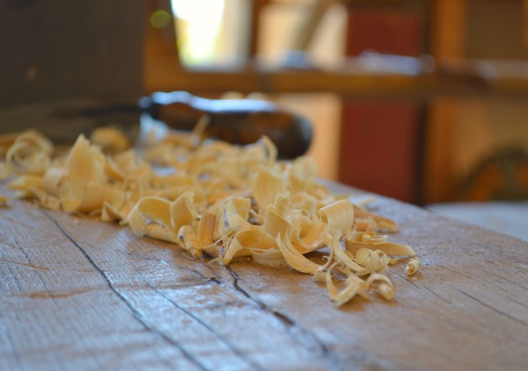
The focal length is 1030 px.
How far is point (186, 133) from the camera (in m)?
0.773
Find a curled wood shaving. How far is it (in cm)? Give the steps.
Location: (29, 153)
Opposite edges: (8, 166), (49, 141)
Size in the image = sqrt((49 - 8)**2 + (166 - 141)**2) = 48 px
True size ~ 2.9 cm
Distance from the camera = focal length * true size / size in the image = 1030 * 2.9 / 48 = 62.2 cm
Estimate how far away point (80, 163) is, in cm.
57.2
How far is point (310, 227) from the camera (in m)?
0.486
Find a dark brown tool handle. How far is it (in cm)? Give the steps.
Location: (234, 120)
Opposite edges: (140, 101), (311, 137)
Size in the image = sqrt((311 - 140)**2 + (137 - 101)**2) = 175 px
True size ~ 12.2 cm
Distance from the camera = focal length * true size / size in the image = 1030 * 12.2 / 175 = 71.8 cm
